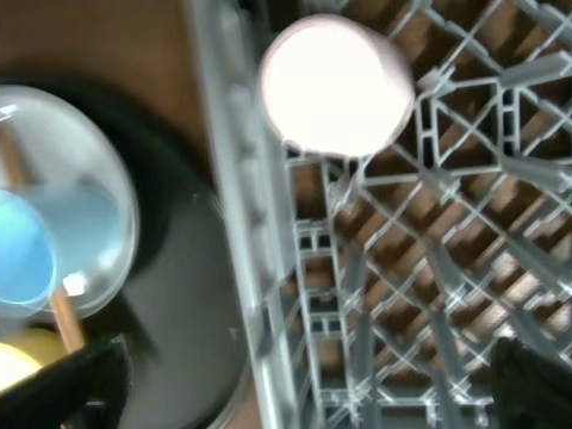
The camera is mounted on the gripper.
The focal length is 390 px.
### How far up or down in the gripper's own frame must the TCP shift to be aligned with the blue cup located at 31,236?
Down by 43 mm.

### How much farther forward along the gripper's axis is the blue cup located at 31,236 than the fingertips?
About 141 mm.

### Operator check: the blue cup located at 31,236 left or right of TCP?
Left.

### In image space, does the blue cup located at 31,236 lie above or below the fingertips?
Above.

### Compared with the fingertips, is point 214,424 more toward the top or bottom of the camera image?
Bottom.

